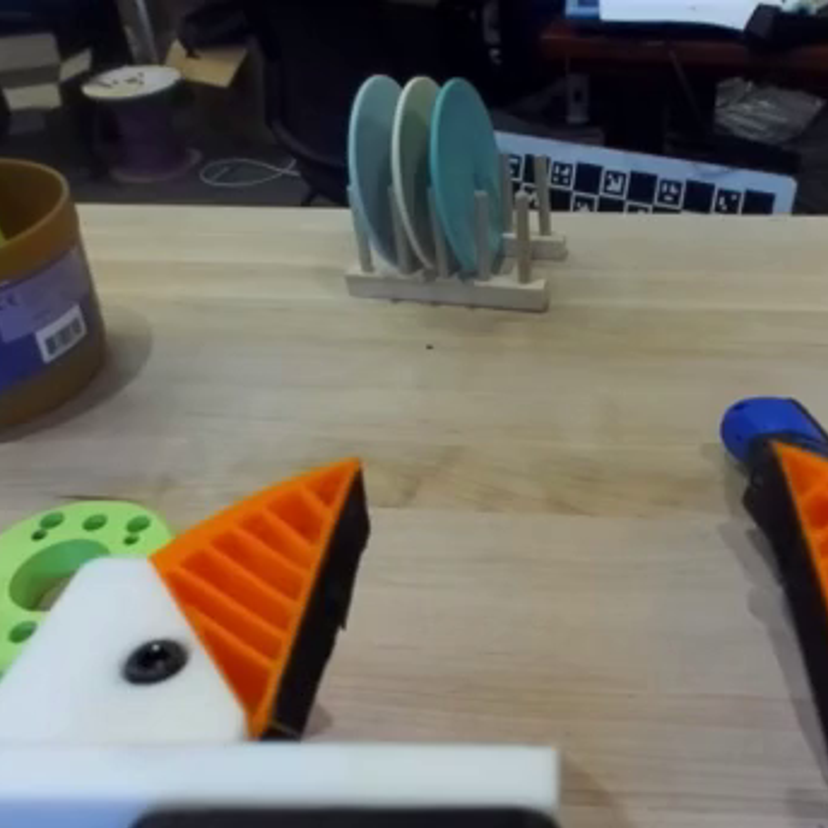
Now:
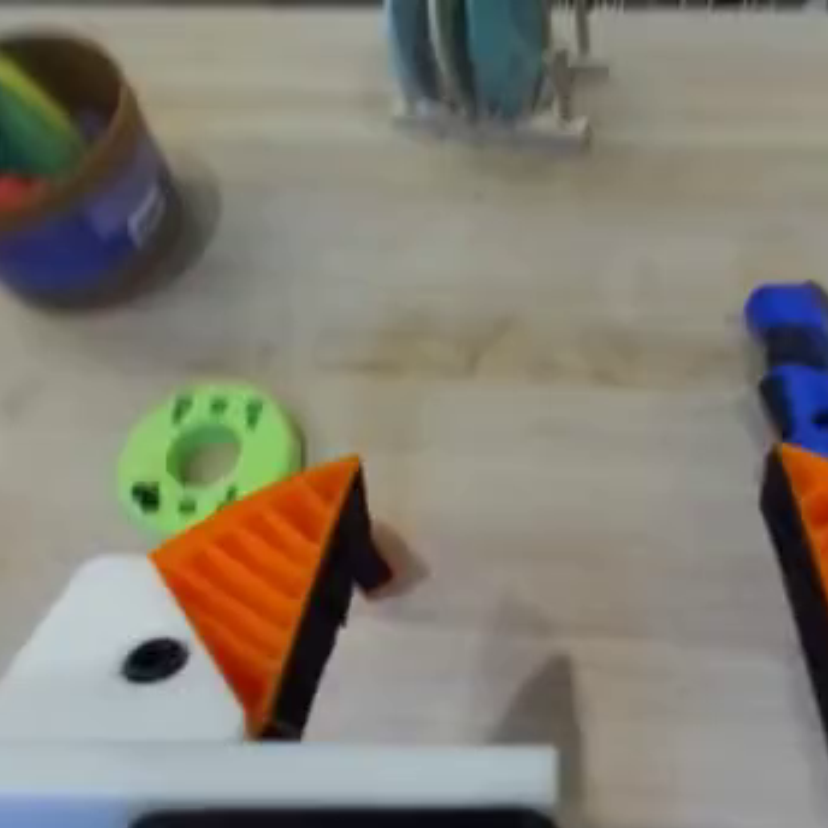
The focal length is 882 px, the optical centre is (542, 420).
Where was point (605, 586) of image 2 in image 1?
[567, 732]
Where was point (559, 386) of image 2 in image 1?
[511, 513]
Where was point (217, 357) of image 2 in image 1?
[109, 485]
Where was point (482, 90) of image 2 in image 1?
[437, 242]
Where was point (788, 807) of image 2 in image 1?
out of view
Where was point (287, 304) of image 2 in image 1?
[203, 436]
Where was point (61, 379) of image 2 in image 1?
out of view
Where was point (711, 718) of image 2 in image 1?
out of view
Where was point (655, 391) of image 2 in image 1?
[624, 517]
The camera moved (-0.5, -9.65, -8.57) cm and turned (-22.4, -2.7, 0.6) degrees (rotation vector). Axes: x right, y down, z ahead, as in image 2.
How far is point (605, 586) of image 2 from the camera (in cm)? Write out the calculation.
In image 1: (567, 732)
Lens distortion: small
With the camera's turn undone = (567, 732) rotated by (22.4, 2.7, -0.6) degrees = (608, 375)
Disparity in y = 375 − 586 = -211 px
Pixels from centre = 375 − 420 = -45 px
Depth = (focal length × move down − pixels from centre × move ahead) ÷ disparity = (882 × (-9.65) − (-45) × (-8.57)) ÷ (-211) = (-8511.3 − 385.65) ÷ (-211) = -8896.95 ÷ (-211) = 42.2 cm
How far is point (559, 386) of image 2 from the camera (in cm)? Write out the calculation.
In image 1: (511, 513)
Lens distortion: small
With the camera's turn undone = (511, 513) rotated by (22.4, 2.7, -0.6) degrees = (552, 161)
Disparity in y = 161 − 386 = -225 px
Pixels from centre = 161 − 420 = -259 px
Depth = (focal length × move down − pixels from centre × move ahead) ÷ disparity = (882 × (-9.65) − (-259) × (-8.57)) ÷ (-225) = (-8511.3 − 2219.63) ÷ (-225) = -10730.93 ÷ (-225) = 47.7 cm
